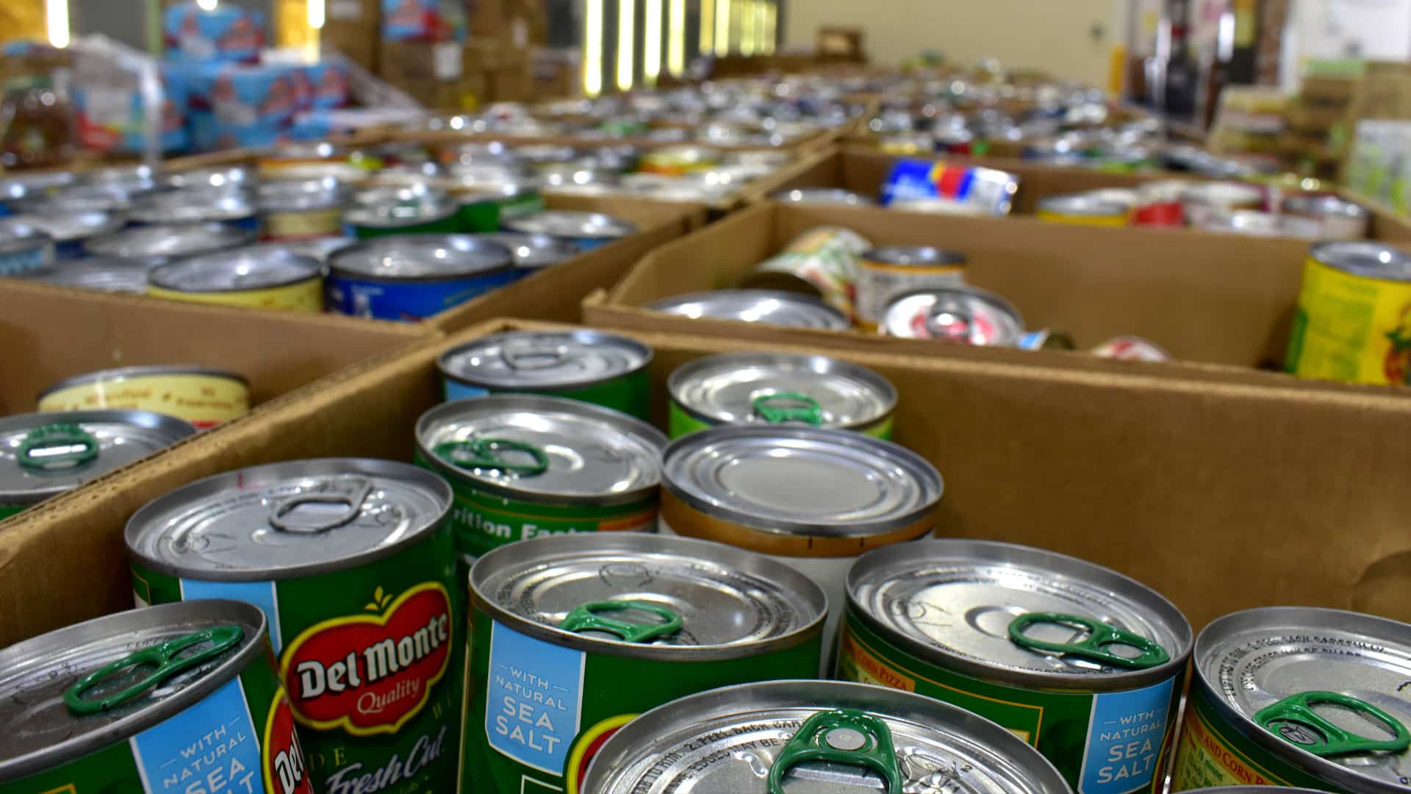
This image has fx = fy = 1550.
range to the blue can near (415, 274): 22.1 in
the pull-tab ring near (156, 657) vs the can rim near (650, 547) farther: the can rim
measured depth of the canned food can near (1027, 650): 13.6 in
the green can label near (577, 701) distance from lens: 12.5 in
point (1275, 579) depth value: 19.7 in
